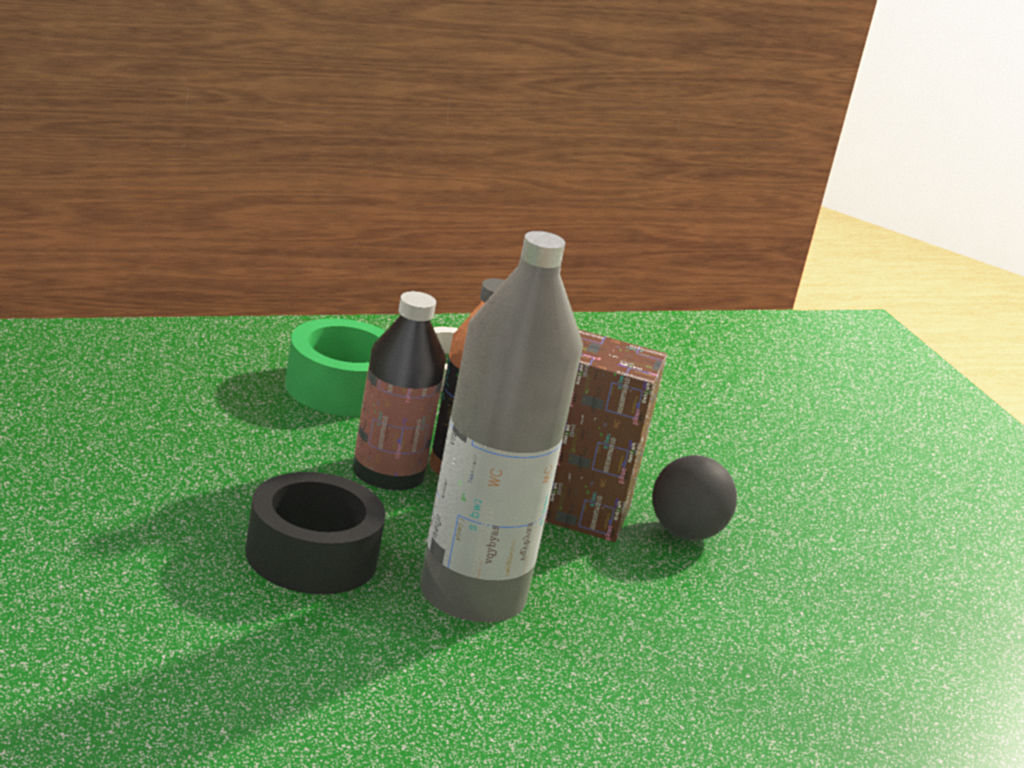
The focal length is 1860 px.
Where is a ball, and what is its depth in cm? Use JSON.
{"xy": [694, 497], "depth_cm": 159.4}
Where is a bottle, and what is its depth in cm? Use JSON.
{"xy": [503, 441], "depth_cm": 139.4}
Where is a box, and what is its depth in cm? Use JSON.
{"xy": [604, 435], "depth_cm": 157.3}
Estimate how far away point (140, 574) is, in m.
1.441
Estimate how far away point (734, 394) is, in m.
1.919
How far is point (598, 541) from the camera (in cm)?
160.9
